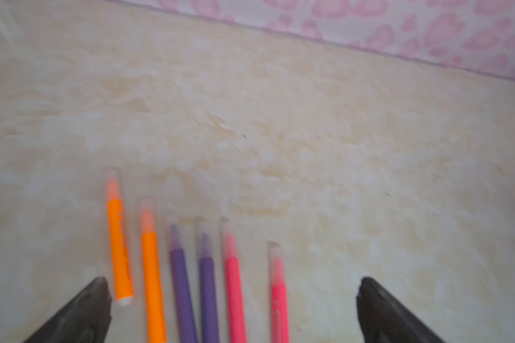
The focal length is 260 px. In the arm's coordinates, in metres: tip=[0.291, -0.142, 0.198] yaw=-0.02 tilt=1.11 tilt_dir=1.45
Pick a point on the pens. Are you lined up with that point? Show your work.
Pens: pixel (183, 298)
Going straight down, the gripper lands at: (192, 323)
Gap right in the picture ≈ -0.009 m
Gap up in the picture ≈ 0.018 m
Picture right, in the arm's axes = (cos(yaw), sin(yaw)) = (cos(-0.02), sin(-0.02)) = (1.000, -0.020)
Picture up, in the arm's axes = (-sin(yaw), cos(yaw)) = (0.020, 1.000)
Move = gap right · picture right + gap up · picture up = -0.009 · (1.000, -0.020) + 0.018 · (0.020, 1.000) = (-0.009, 0.018) m
New position = tip + move = (0.291, -0.142) + (-0.009, 0.018) = (0.282, -0.124) m
Length of the move = √((-0.009)² + 0.018²) = 0.02012 m
Lined up (within 0.02 m)? 0.02012 ≥ 0.02, so no
